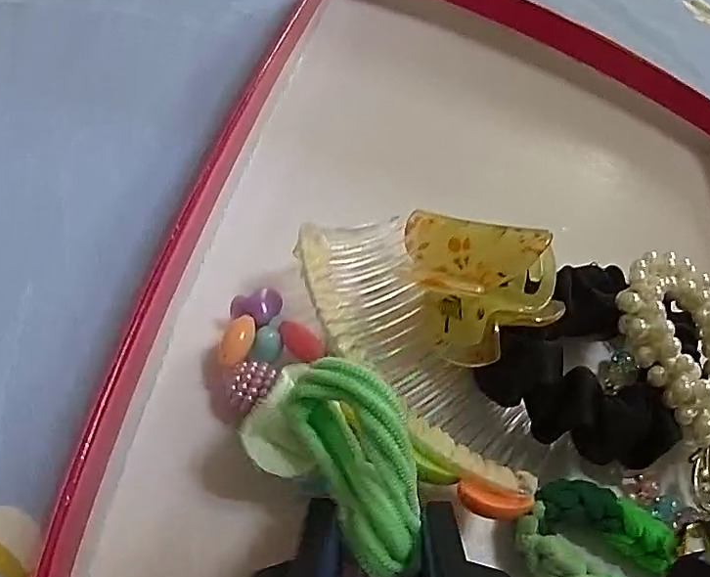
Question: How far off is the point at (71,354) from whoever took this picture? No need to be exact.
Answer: The camera is separated from the point at (71,354) by 13 cm.

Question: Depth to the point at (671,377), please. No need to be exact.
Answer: The distance between the lens and the point at (671,377) is 14 cm.

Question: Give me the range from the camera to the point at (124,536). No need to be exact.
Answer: The point at (124,536) lies at roughly 11 cm from the camera.

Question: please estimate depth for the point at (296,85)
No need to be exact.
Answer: From the viewpoint of this photo, the point at (296,85) is 20 cm away.

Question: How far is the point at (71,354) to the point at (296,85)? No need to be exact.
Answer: The vector from the point at (71,354) to the point at (296,85) has a length of 12 cm.

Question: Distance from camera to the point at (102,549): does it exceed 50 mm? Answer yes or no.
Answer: yes

